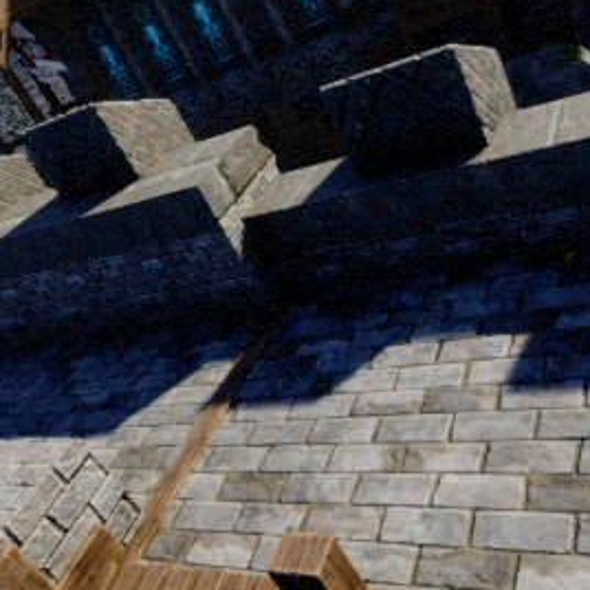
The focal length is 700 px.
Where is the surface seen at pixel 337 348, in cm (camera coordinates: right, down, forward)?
(42, 49, 670)

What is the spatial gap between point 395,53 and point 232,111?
28.6 feet

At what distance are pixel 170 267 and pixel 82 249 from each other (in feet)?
3.89

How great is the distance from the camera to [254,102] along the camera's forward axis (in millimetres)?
31100

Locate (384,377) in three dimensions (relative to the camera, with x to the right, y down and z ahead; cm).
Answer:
(77, 69, 604)

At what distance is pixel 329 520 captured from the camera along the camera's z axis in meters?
5.09

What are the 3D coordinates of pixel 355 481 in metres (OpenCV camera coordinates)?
(0.46, 1.35, 5.27)

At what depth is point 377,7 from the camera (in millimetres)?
26955

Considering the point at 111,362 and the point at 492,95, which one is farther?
the point at 111,362

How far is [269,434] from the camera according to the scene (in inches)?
241

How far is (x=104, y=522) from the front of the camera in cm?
565

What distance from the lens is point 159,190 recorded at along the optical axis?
7450mm

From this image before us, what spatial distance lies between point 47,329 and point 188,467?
4.38 metres

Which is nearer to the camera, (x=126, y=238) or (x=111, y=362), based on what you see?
(x=126, y=238)

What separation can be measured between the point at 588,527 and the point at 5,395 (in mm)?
7497

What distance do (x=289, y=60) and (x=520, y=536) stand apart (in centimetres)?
2759

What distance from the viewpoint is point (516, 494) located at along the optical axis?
178 inches

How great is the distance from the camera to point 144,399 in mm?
7586

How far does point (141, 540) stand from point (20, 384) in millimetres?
4363

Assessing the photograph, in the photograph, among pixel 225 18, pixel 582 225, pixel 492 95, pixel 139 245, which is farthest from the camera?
pixel 225 18

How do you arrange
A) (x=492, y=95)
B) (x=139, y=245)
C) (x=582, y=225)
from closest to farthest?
(x=582, y=225)
(x=492, y=95)
(x=139, y=245)

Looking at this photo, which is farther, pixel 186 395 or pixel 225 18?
pixel 225 18

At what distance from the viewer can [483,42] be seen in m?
25.5
